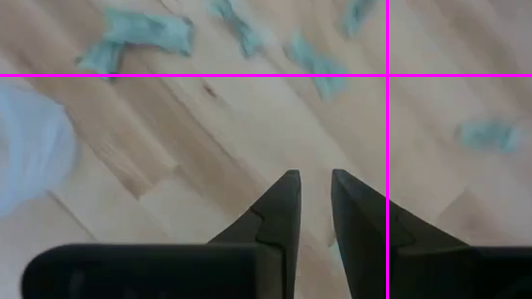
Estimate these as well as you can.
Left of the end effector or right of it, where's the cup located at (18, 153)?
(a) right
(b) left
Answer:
b
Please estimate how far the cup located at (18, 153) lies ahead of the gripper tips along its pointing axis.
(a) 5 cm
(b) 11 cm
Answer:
a
